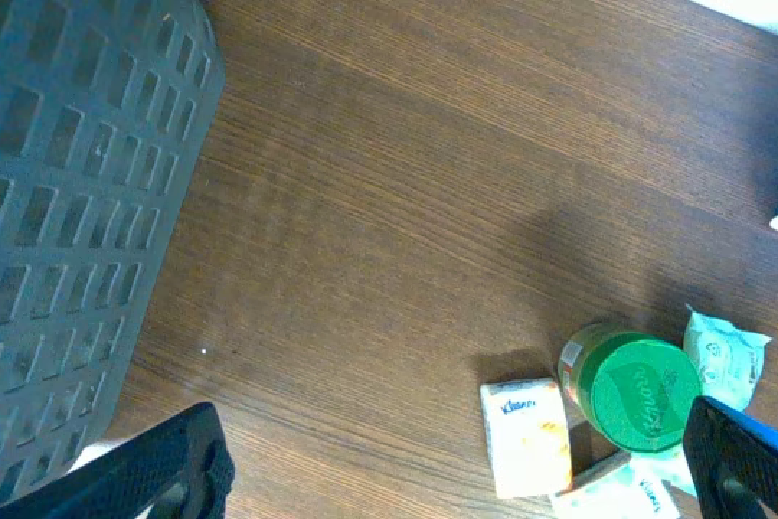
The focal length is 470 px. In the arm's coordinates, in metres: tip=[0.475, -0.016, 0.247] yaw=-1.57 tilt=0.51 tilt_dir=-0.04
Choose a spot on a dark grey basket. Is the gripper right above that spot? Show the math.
Dark grey basket: pixel (108, 64)
Where the gripper would land: (446, 325)
Offset right in the picture ≈ -0.161 m
Offset up in the picture ≈ 0.130 m
Picture right, in the arm's axes = (cos(yaw), sin(yaw)) = (cos(-1.57), sin(-1.57)) = (0.001, -1.000)
Picture up, in the arm's axes = (-sin(yaw), cos(yaw)) = (1.000, 0.001)
Move = offset right · picture right + offset up · picture up = -0.161 · (0.001, -1.000) + 0.130 · (1.000, 0.001) = (0.130, 0.161) m
Goal = tip + move = (0.475, -0.016) + (0.130, 0.161) = (0.605, 0.145) m
Distance to move = √(0.130² + 0.161²) = 0.207 m
Lined up (within 0.02 m)? 0.207 ≥ 0.02, so no
